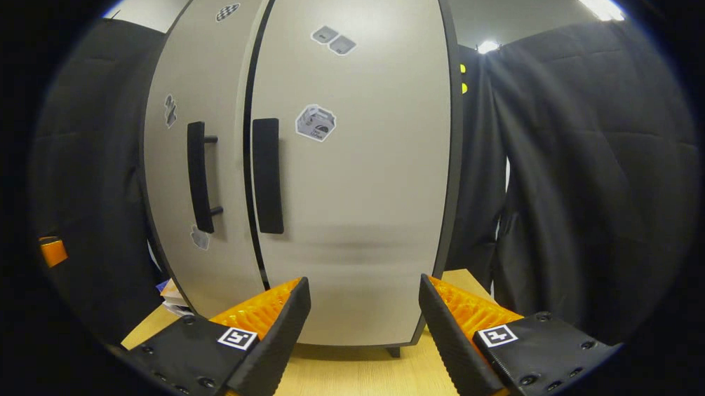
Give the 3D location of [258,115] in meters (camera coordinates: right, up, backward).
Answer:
(-0.112, 0.107, -0.230)

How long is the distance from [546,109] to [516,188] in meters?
0.44

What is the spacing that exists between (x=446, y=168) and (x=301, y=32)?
278mm

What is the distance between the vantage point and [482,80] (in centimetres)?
95.1

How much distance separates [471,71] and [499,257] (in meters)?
1.15

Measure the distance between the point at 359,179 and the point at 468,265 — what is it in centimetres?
102.9

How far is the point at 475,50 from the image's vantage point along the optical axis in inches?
37.54

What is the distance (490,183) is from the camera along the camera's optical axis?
941mm

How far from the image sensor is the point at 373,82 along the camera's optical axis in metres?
0.23

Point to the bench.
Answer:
(362, 385)

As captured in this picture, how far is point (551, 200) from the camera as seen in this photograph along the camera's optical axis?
624 millimetres

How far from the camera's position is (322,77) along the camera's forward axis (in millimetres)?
227

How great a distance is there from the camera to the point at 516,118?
31.06 inches

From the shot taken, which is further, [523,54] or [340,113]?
[523,54]

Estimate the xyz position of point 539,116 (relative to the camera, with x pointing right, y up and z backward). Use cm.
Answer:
(80.2, 38.5, -64.8)

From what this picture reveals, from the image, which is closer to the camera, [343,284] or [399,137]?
[399,137]

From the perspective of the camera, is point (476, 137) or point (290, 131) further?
point (476, 137)

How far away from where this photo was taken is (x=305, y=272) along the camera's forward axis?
30.2 centimetres
